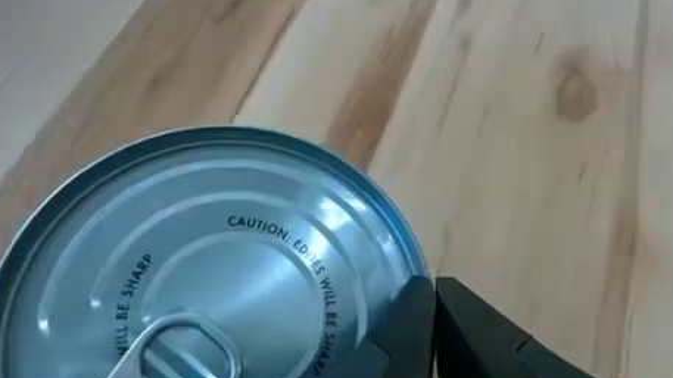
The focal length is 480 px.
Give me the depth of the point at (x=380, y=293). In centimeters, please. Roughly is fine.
About 11 cm.
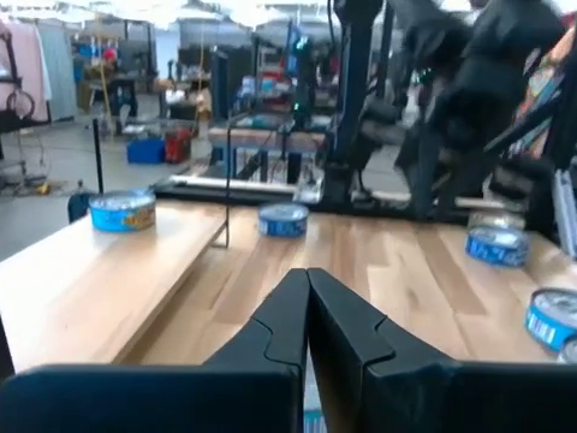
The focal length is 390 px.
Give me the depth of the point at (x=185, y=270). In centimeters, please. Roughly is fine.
About 42 cm.
